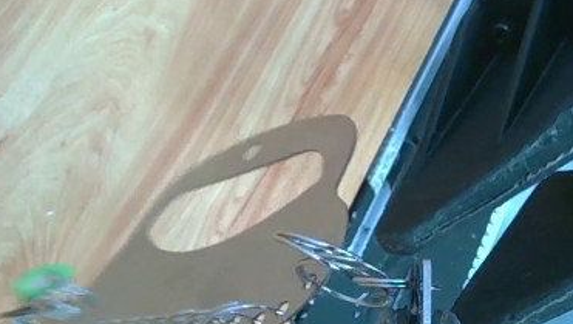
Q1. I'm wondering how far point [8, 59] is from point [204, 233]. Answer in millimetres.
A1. Straight line: 139 mm.

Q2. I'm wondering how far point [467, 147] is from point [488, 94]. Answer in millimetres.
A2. Straight line: 19 mm.

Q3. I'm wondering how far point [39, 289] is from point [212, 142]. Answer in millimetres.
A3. Straight line: 131 mm.

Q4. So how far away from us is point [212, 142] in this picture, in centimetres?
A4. That's 44.3 cm.

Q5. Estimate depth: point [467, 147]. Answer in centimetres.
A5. 16.0 cm or so.

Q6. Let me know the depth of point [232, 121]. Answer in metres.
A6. The camera is 0.451 m from point [232, 121].

